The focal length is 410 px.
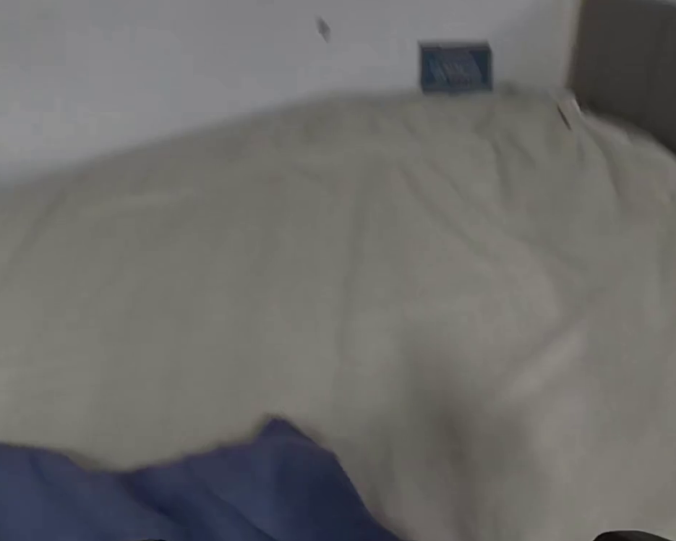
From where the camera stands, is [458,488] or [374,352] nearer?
[458,488]

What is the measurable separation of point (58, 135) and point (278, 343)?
1074mm

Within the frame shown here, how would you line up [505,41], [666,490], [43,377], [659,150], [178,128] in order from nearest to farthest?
[666,490]
[43,377]
[659,150]
[505,41]
[178,128]

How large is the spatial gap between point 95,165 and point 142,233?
461mm

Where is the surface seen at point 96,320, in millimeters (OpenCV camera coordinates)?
(-274, 45, 417)

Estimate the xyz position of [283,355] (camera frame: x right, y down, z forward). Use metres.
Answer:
(-0.046, 0.070, 0.340)

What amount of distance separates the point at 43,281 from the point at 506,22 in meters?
1.06

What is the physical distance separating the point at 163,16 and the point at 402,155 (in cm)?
72.1

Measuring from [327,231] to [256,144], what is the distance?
0.33 m

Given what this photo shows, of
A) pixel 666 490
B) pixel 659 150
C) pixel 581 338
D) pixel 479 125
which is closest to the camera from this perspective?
pixel 666 490

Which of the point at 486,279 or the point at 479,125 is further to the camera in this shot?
the point at 479,125

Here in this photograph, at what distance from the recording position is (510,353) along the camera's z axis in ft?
1.00

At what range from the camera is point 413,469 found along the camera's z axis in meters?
0.25

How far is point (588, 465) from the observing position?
0.23 m

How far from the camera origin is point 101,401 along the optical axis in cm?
33.3

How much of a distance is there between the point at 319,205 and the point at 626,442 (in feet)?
1.35

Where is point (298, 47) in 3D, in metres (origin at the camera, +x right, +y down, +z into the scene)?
(-0.105, -0.529, 0.896)

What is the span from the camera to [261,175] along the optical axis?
1.957 ft

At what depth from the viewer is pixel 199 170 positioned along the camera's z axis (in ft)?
2.16

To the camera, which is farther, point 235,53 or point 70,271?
point 235,53

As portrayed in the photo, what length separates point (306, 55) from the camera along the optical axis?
91.0cm

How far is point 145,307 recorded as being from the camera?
1.372 ft

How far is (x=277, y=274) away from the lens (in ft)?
1.37
